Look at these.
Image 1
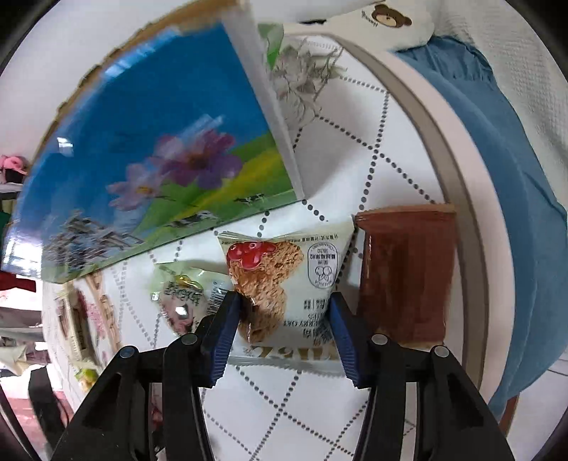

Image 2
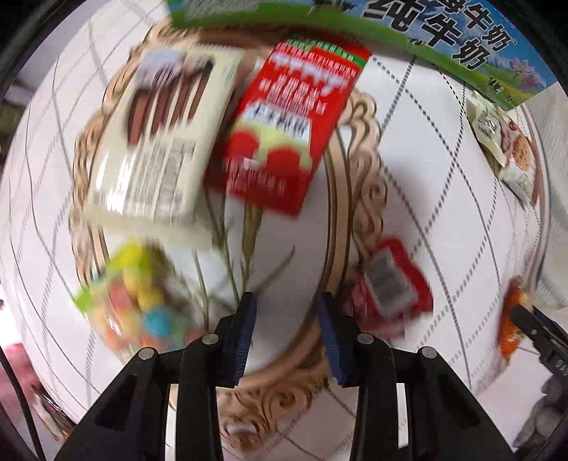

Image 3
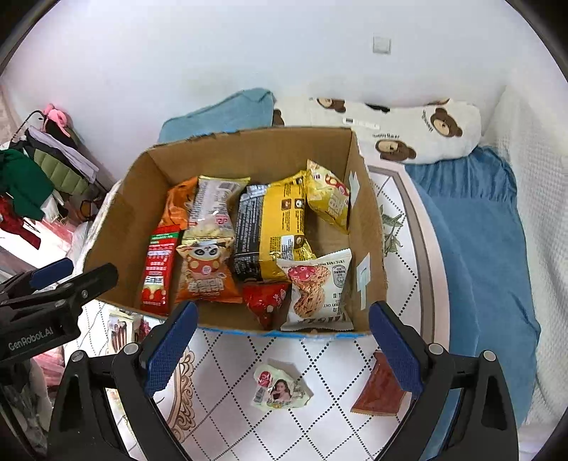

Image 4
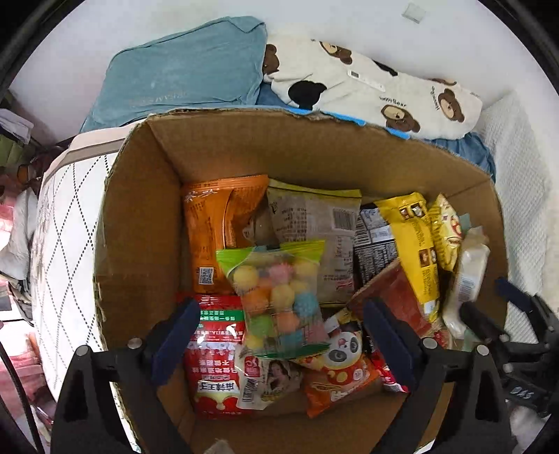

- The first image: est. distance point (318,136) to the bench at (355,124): 1.1 inches
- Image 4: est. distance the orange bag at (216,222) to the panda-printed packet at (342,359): 5.5 inches
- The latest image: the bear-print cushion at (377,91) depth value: 23.1 inches
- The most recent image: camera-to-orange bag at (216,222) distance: 5.8 inches
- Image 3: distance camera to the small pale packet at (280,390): 8.1 inches
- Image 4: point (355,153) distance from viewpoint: 5.2 inches
